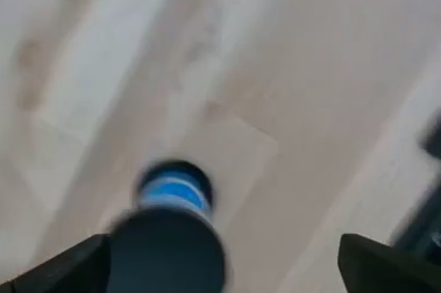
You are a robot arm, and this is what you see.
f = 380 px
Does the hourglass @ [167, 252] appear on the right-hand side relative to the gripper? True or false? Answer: False
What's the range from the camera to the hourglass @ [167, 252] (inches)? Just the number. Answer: 4.7
